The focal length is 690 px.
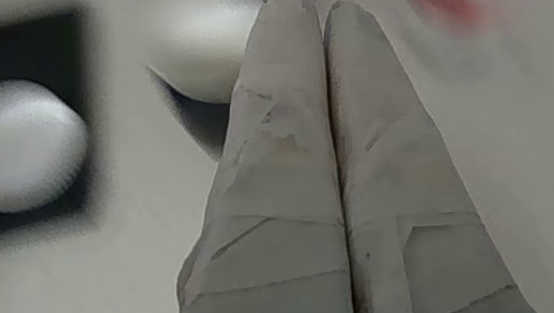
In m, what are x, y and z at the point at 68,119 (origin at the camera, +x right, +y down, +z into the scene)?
(-0.164, -0.030, 0.542)

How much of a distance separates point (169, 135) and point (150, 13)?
13.7cm

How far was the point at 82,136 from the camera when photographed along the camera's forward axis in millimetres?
537

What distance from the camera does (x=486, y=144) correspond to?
0.495 metres

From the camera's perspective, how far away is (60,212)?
19.55 inches

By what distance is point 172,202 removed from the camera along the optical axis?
498mm

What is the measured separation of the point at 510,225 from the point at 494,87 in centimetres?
11.4

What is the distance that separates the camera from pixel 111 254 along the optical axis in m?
0.480

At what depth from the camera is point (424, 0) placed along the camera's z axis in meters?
0.494

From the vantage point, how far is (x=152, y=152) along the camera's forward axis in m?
0.523

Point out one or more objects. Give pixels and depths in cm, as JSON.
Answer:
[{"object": "black cup", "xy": [199, 46], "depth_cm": 49.5}]

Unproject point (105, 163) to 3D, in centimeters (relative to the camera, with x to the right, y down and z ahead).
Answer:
(-13.0, 0.4, 52.2)

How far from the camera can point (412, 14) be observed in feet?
1.873
